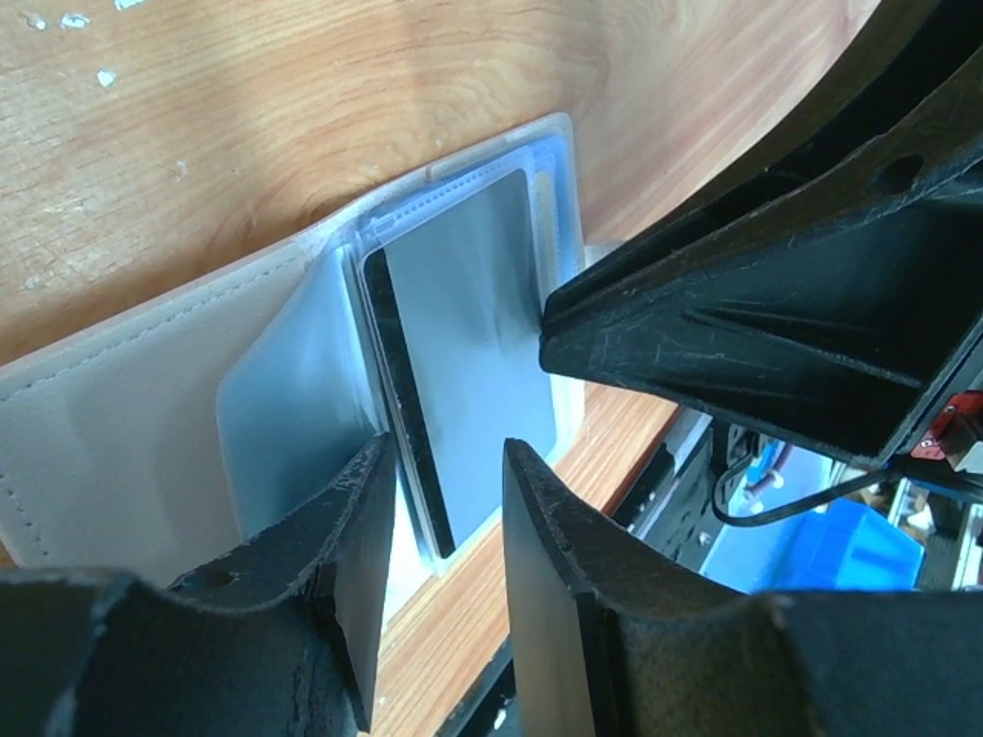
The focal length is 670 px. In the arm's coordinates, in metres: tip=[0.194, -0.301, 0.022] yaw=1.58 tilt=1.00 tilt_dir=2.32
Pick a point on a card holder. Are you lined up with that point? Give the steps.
Card holder: at (137, 446)
Going straight down, the gripper lands at: (415, 441)
Gap right in the picture ≈ -0.062 m
Gap up in the picture ≈ 0.017 m
Picture right, in the arm's axes = (cos(yaw), sin(yaw)) = (cos(1.58), sin(1.58)) = (-0.009, 1.000)
Picture up, in the arm's axes = (-sin(yaw), cos(yaw)) = (-1.000, -0.009)
Move = gap right · picture right + gap up · picture up = -0.062 · (-0.009, 1.000) + 0.017 · (-1.000, -0.009) = (-0.016, -0.062) m
Target = tip + move = (0.194, -0.301) + (-0.016, -0.062) = (0.178, -0.363) m
Length of the move = √((-0.016)² + (-0.062)²) = 0.064 m
Lined up (within 0.02 m)? 0.064 ≥ 0.02, so no
